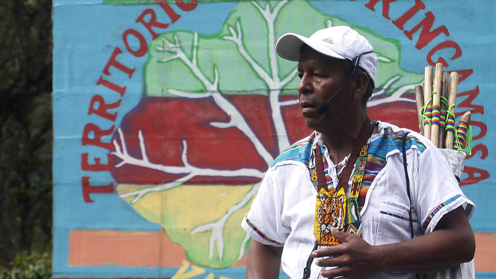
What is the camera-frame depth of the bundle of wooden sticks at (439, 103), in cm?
330.1
